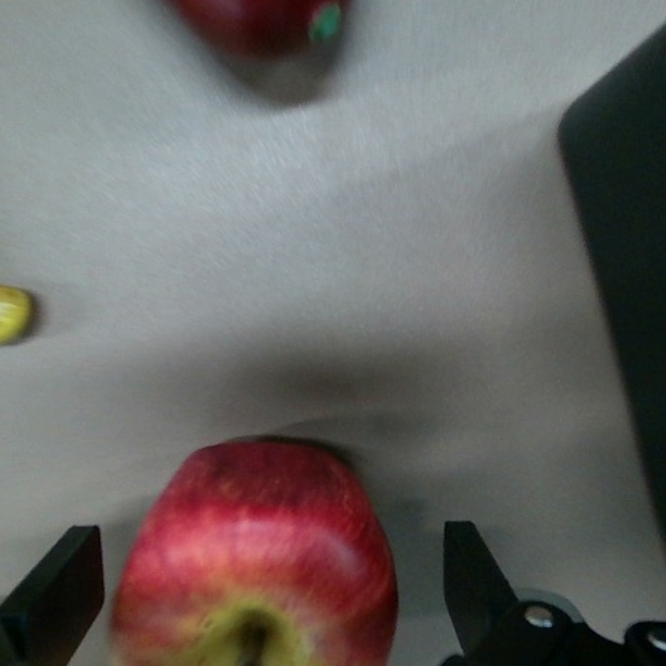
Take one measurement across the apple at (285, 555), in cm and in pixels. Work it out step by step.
Actual span ≈ 5.8 cm
Opposite edges: (129, 555), (391, 555)
Span in pixels = 391 − 129 = 262 px
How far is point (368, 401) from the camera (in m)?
0.175
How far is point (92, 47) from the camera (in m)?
0.163
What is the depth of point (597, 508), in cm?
18.0
